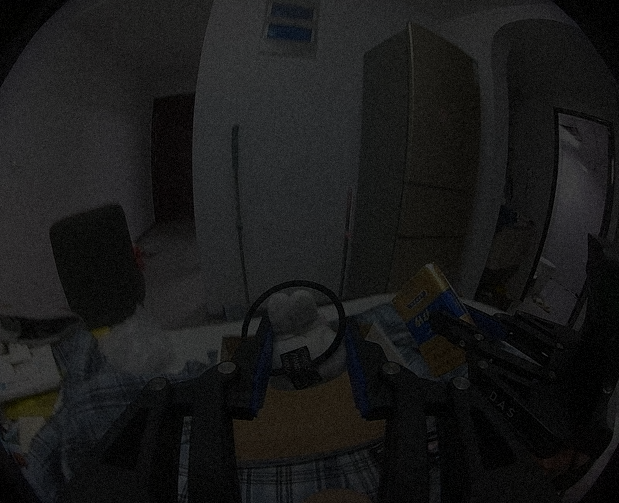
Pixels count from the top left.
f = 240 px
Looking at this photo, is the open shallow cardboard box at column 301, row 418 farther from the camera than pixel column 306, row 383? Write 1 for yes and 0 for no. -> 1
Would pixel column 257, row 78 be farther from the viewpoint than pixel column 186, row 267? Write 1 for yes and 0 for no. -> 0
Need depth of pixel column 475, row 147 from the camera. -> 92.7 cm
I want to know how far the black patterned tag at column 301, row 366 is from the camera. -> 9.9 cm
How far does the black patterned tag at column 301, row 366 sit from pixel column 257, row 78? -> 137.0 cm
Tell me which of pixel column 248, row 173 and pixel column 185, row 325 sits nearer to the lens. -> pixel column 248, row 173
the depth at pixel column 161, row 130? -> 283.1 cm
